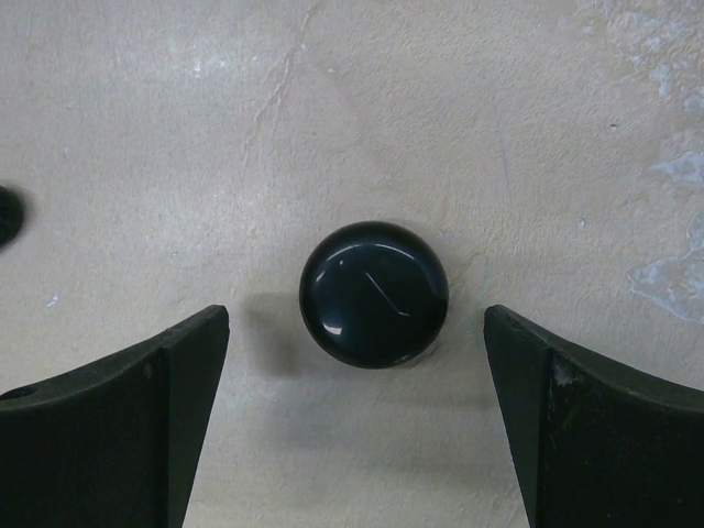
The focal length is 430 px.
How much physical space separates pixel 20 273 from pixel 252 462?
4.71 inches

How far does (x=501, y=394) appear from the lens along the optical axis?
0.440 feet

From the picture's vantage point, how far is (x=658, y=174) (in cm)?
13.9

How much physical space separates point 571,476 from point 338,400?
91mm

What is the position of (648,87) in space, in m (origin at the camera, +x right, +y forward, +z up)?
(0.092, 0.136, 0.058)

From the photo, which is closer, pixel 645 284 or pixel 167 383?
pixel 167 383

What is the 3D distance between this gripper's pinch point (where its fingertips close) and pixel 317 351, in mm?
24

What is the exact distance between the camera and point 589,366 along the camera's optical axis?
9.1 cm

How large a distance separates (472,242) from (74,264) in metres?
0.152

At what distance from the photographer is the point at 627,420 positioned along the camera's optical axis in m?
0.071

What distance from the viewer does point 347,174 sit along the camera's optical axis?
0.151 metres

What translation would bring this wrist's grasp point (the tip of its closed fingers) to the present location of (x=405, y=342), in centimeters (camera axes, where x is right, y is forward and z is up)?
(1.6, -1.4, -0.7)

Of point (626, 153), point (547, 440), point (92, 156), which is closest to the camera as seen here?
point (547, 440)

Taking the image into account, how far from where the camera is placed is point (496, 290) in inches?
5.94

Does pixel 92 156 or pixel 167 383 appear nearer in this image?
pixel 167 383

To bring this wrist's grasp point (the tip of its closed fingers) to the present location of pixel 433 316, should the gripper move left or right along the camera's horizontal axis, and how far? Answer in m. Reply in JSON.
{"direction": "right", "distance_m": 0.024}

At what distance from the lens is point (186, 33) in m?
0.149

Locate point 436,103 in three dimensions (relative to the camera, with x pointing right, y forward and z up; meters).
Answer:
(0.026, 0.144, 0.055)

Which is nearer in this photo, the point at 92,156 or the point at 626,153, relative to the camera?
the point at 626,153

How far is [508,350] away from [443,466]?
0.064m

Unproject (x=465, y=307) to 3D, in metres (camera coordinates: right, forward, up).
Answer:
(0.038, 0.153, -0.013)

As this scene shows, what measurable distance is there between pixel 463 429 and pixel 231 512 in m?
0.101

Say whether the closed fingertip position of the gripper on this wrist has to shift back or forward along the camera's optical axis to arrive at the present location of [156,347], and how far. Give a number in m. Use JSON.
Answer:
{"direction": "back", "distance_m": 0.046}

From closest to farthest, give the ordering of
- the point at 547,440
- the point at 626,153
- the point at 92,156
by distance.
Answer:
1. the point at 547,440
2. the point at 626,153
3. the point at 92,156

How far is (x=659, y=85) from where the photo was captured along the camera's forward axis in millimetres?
136

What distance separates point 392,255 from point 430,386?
0.056 m

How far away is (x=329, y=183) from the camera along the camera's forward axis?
152 mm
